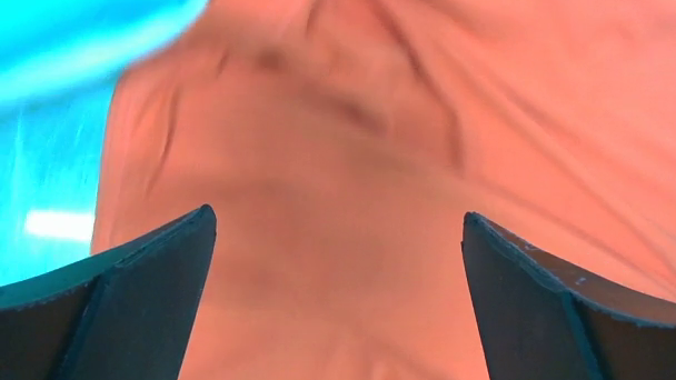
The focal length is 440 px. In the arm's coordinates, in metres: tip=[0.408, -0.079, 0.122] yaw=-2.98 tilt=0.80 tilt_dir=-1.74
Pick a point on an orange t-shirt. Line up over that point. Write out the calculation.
Orange t-shirt: at (398, 66)
Going straight down, the gripper lands at: (285, 173)
Offset right in the image ≈ 0.068 m
Offset up in the image ≈ 0.064 m
Image right, in the arm's axes = (cos(yaw), sin(yaw)) = (cos(-2.98), sin(-2.98)) = (-0.987, -0.161)
Image up, in the arm's axes = (-sin(yaw), cos(yaw)) = (0.161, -0.987)
Move = offset right · image right + offset up · image up = 0.068 · (-0.987, -0.161) + 0.064 · (0.161, -0.987) = (-0.057, -0.074) m
Target = tip + move = (0.408, -0.079) + (-0.057, -0.074) = (0.351, -0.153) m
Length of the move = √((-0.057)² + (-0.074)²) = 0.093 m
Already lined up (within 0.02 m)? 0.093 ≥ 0.02, so no
